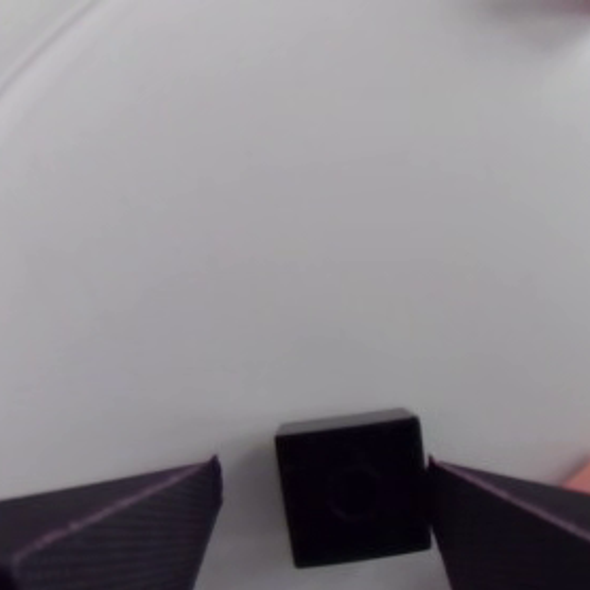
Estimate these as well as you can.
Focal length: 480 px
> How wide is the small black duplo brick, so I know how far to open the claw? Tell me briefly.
It measures about 0.032 m.
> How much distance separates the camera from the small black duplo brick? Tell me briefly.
Looks like 0.101 m.
